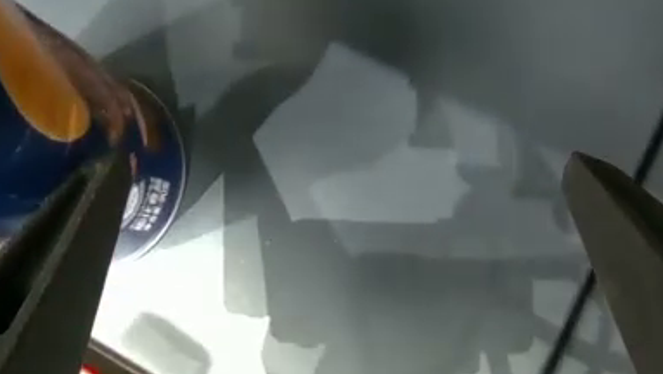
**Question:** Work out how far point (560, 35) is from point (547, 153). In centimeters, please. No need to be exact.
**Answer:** Approximately 4 cm.

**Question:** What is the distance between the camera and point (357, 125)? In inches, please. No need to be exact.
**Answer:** I'd estimate 8 in.

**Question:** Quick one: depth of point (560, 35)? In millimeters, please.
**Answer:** Somewhere near 202 mm.

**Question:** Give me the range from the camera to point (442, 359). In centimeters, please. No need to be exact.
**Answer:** It's about 18 cm away.

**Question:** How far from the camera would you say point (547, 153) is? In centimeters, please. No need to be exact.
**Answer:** 19 cm or so.

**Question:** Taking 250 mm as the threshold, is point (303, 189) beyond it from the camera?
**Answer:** No

